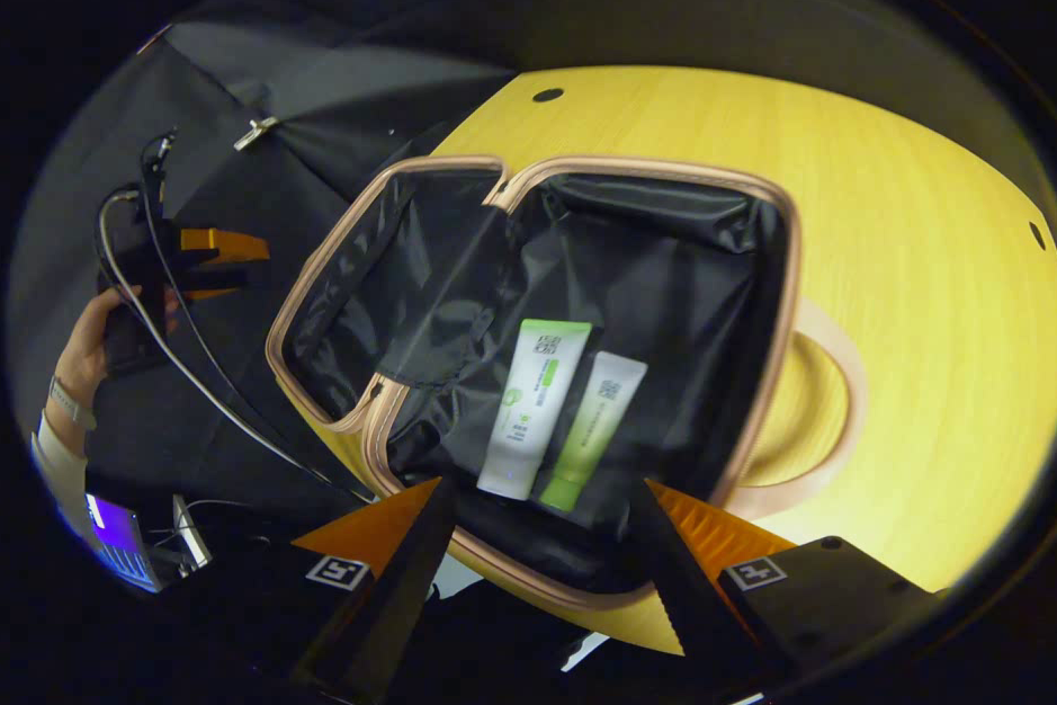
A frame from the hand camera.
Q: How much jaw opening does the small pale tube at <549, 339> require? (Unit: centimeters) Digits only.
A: 4.0
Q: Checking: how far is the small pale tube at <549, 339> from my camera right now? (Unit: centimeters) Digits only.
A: 27.2
